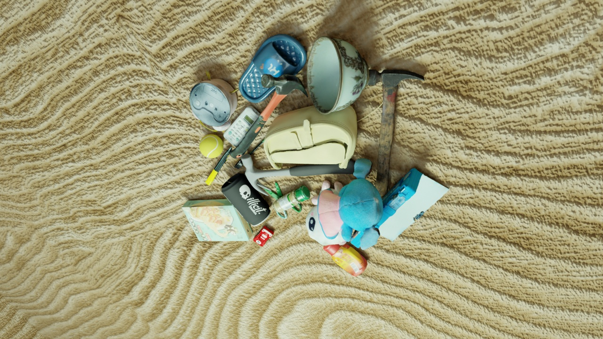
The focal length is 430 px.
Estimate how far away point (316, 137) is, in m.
0.983
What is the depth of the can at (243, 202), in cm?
124.2
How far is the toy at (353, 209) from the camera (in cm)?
104.6
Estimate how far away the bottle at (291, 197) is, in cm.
120.3
